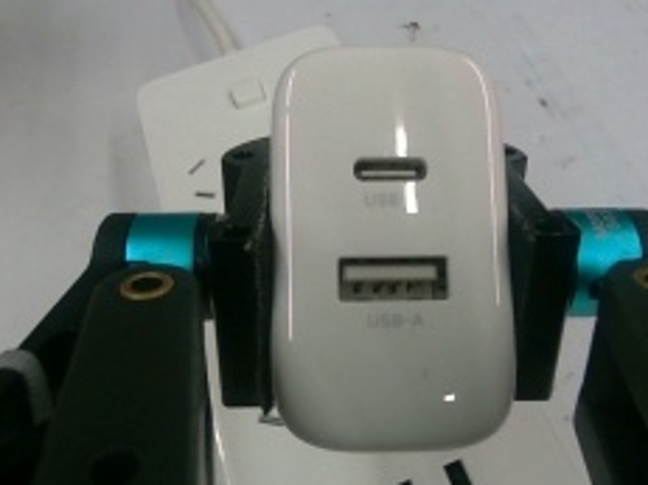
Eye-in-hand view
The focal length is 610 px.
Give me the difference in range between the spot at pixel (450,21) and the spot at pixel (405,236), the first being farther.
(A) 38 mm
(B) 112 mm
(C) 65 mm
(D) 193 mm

D

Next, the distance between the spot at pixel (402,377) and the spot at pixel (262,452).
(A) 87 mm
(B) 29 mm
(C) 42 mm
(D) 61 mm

A

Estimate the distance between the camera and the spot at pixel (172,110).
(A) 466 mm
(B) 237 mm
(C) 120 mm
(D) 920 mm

B

